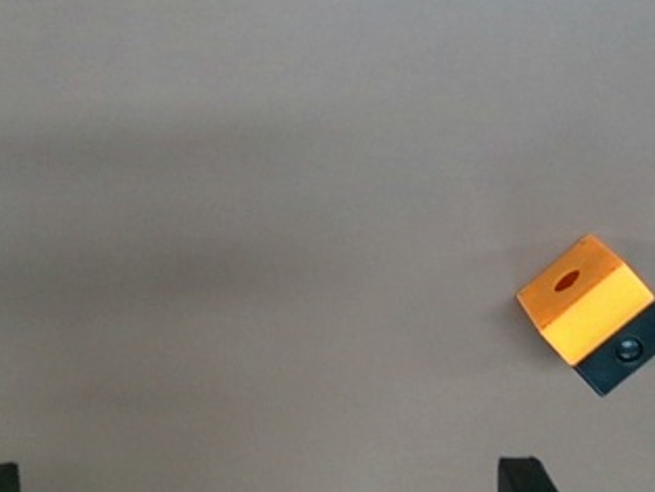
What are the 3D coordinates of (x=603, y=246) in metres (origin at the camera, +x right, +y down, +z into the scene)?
(0.204, -0.001, 0.601)

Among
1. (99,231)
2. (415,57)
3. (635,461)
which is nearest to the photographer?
(415,57)

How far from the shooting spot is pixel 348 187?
0.589 metres

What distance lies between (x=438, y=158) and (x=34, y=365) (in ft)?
1.138

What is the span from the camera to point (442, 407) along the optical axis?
2.096 feet

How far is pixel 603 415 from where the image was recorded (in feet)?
2.101

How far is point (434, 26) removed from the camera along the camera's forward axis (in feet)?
1.823

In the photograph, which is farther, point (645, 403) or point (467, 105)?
point (645, 403)

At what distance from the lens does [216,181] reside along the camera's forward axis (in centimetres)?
58.8

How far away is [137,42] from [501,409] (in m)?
0.388

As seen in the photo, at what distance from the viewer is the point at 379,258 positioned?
0.604 metres

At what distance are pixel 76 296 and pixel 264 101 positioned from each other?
20.7 centimetres

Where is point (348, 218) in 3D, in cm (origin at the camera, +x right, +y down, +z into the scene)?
(1.5, -2.1, 59.6)

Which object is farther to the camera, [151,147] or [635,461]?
[635,461]

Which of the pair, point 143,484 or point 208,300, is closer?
point 208,300

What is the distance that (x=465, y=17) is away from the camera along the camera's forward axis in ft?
1.816

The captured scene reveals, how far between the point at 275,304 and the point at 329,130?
0.453 feet

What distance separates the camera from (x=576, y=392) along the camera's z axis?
2.083 feet

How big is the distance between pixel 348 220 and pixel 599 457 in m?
0.275

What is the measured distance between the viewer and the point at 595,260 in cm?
56.2

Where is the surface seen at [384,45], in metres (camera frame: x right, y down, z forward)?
(0.040, -0.141, 0.559)

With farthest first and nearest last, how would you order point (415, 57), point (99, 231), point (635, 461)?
point (635, 461) > point (99, 231) > point (415, 57)

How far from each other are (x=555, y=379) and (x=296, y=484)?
0.219 metres
